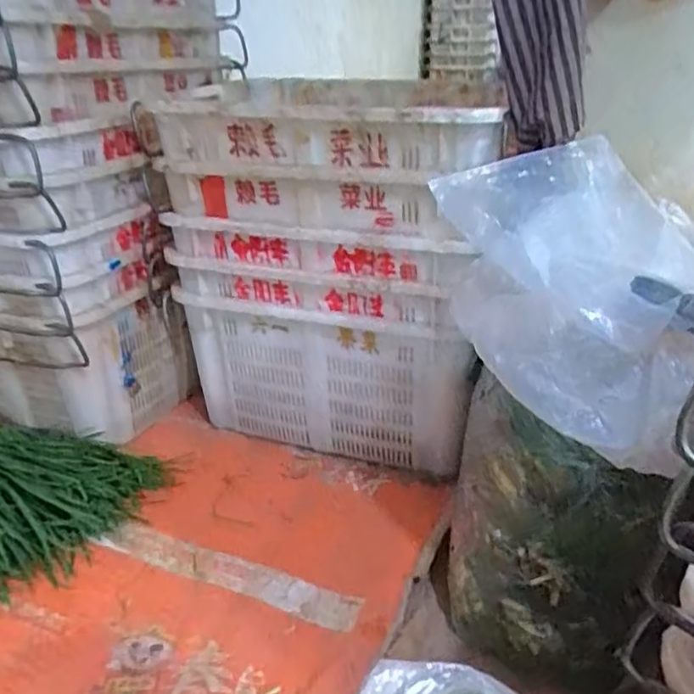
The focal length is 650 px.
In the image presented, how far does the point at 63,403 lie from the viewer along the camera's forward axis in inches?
50.83

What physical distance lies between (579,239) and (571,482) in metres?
0.320

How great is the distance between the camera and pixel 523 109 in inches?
35.75

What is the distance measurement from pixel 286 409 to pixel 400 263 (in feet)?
1.422

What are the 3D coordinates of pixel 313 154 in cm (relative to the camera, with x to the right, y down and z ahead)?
(-5.7, -32.7, 110.0)

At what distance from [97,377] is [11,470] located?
23.3 cm

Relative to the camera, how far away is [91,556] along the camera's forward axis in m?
1.111

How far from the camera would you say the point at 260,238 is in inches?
46.34

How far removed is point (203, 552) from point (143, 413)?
1.467ft

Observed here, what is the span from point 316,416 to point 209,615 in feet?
1.463

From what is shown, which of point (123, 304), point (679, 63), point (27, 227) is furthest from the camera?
point (123, 304)

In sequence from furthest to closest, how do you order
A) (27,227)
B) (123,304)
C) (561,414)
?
1. (123,304)
2. (27,227)
3. (561,414)

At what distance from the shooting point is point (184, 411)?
4.969 feet

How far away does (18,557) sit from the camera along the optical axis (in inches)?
42.50

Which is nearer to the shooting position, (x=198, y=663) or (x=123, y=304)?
(x=198, y=663)

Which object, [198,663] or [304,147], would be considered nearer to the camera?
[198,663]

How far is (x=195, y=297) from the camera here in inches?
49.69

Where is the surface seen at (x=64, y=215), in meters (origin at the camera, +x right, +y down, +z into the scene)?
(-0.510, -0.236, 1.166)

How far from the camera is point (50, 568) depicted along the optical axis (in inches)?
42.56

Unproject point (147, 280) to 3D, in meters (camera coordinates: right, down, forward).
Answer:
(-0.405, -0.135, 1.311)

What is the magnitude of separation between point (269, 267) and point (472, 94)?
1.832 ft

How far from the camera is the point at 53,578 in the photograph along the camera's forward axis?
106.4cm
